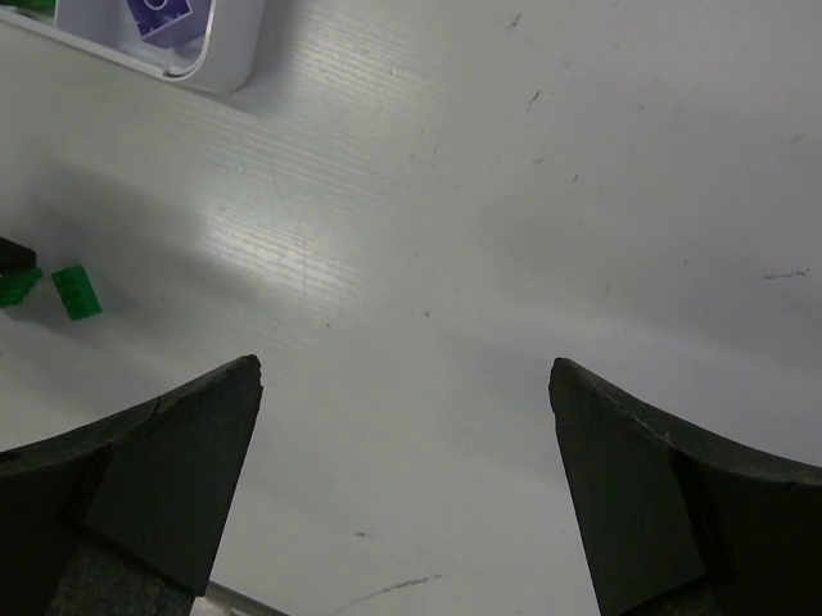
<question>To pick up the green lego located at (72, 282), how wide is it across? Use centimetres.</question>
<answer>2.0 cm</answer>
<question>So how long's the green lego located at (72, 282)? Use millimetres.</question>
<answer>32 mm</answer>
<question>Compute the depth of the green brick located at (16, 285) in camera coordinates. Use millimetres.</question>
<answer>313 mm</answer>
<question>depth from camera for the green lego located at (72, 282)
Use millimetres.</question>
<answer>309 mm</answer>
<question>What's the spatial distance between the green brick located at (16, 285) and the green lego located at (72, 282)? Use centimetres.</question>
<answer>3.9 cm</answer>
